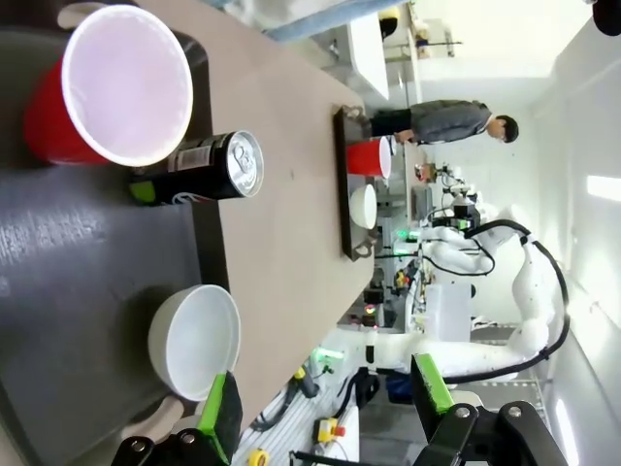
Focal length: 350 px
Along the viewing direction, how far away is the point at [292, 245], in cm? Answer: 66 cm
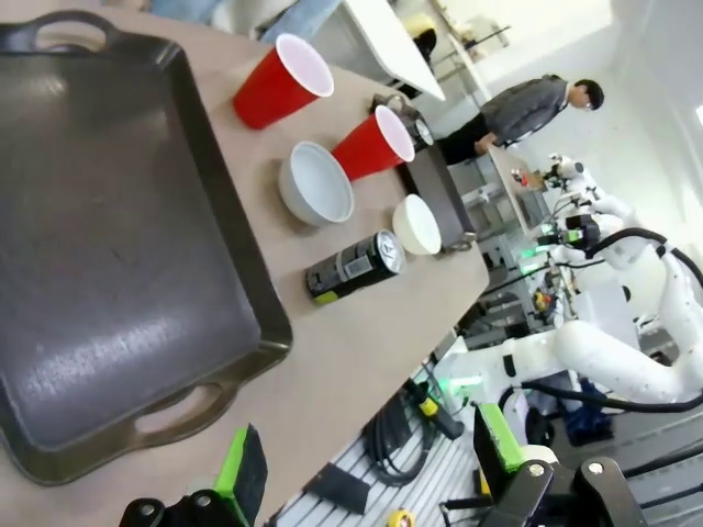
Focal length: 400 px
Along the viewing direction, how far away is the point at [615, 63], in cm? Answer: 285 cm
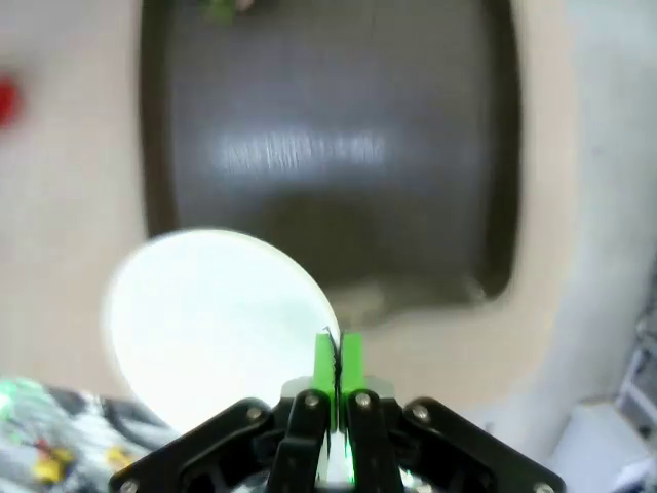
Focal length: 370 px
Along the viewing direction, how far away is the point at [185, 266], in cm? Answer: 15 cm
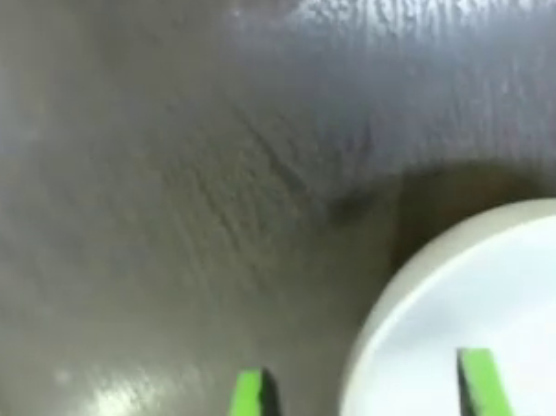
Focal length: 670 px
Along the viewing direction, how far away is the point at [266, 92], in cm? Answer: 18 cm
